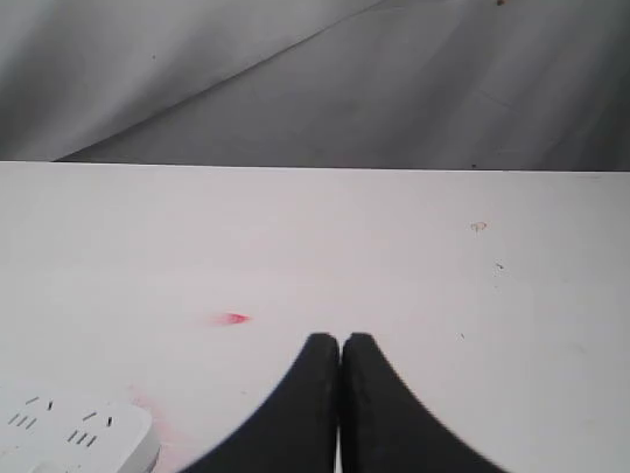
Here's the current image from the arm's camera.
[INFO] fingertip offset to the power strip (cm): left by 14, then down by 13, then forward by 14
